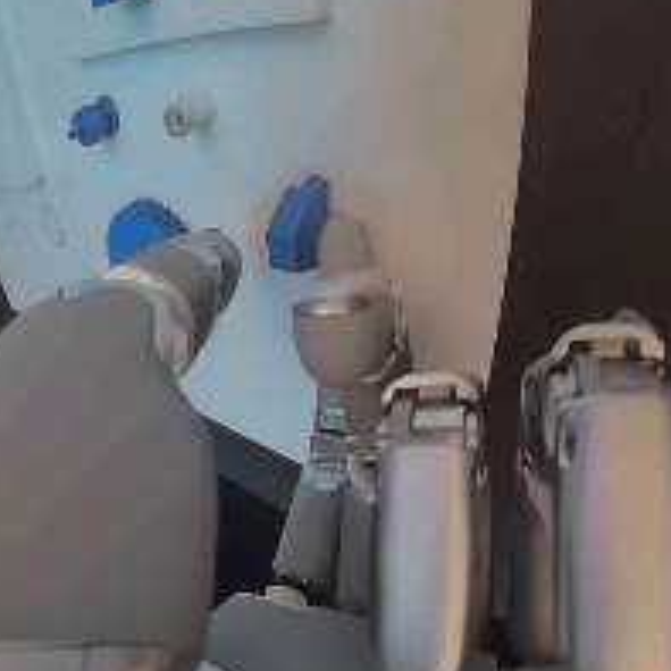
Where along the depth axis is the peg at 301,223, counting from the camera?
Answer: 14.4 centimeters.
The spot at pixel 352,195 farther than the spot at pixel 505,165 by?
Answer: 2.9 centimeters.
Is a gear in the frame? Reply YES or NO.
Answer: YES.
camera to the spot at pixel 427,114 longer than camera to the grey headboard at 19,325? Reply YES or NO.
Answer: There isn't a grey headboard in this view.
